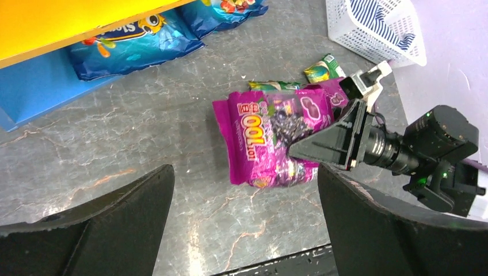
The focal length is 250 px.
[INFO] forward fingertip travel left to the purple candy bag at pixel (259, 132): 0.14 meters
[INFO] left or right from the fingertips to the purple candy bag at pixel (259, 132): right
